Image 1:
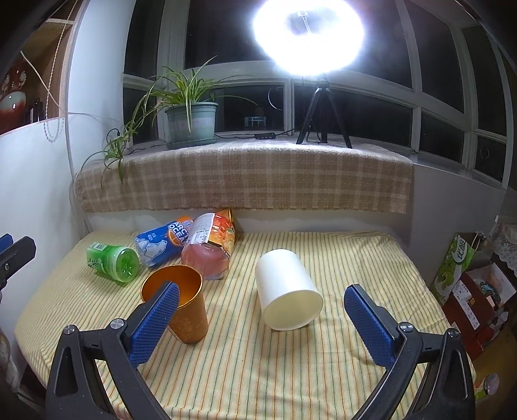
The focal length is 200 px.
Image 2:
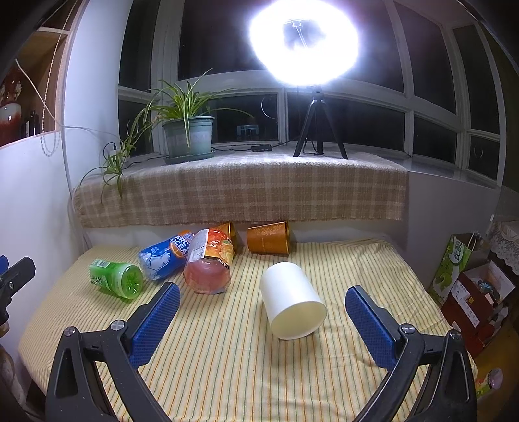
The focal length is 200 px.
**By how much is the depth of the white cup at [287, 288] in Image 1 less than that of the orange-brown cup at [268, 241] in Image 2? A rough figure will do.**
20 centimeters

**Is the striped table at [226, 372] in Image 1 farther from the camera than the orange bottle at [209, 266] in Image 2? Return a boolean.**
false

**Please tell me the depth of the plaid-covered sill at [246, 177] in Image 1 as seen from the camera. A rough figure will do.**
41 centimeters

